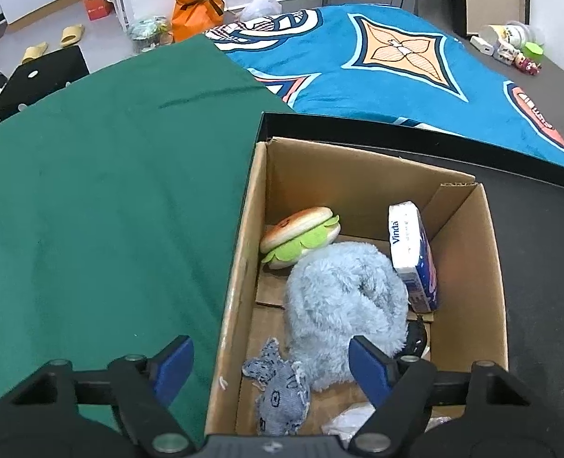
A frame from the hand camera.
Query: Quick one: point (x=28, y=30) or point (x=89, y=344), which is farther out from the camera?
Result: point (x=28, y=30)
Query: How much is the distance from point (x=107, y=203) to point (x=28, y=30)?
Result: 236.0 centimetres
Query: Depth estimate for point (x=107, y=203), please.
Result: 32.7 centimetres
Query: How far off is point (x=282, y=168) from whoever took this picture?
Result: 23.3 centimetres
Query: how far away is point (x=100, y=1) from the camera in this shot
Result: 141.5 centimetres
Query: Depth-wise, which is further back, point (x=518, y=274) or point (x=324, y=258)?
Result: point (x=518, y=274)
